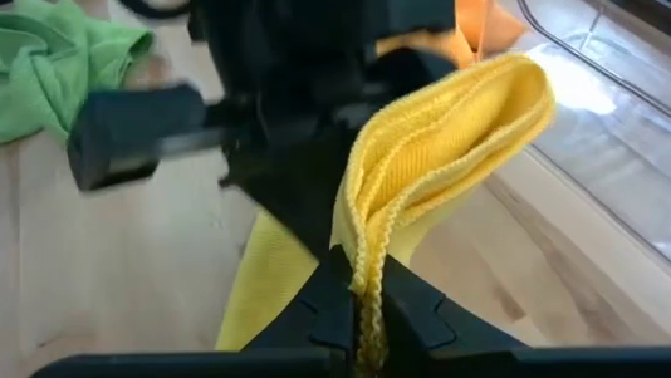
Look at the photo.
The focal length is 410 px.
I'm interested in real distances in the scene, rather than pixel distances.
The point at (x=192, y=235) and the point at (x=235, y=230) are 3 centimetres apart.
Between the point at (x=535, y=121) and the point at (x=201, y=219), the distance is 21 centimetres.
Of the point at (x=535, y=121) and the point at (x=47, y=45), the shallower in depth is the point at (x=535, y=121).
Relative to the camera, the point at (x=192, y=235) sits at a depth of 26 centimetres.
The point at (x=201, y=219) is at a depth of 27 centimetres.
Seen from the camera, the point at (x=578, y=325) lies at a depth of 22 centimetres.
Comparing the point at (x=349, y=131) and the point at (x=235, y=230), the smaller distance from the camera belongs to the point at (x=349, y=131).
